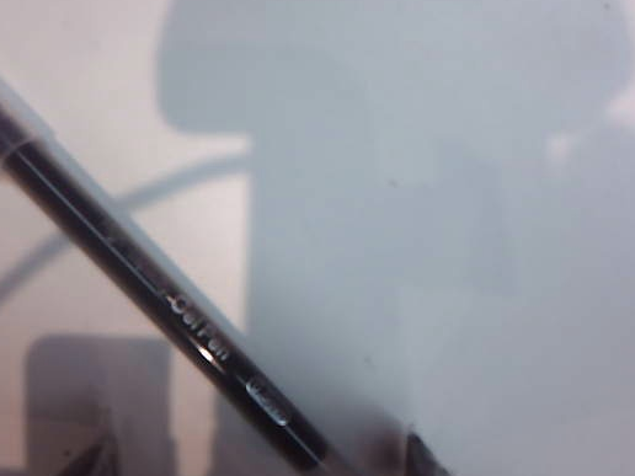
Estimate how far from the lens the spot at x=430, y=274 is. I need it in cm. About 10.4 cm.
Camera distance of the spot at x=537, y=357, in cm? Around 10.4 cm.
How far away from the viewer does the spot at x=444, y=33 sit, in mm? Looks like 98 mm.
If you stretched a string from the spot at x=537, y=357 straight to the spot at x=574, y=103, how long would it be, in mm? Somewhere around 46 mm.
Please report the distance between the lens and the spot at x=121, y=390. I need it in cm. The depth is 11.3 cm.
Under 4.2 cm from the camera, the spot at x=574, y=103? No.
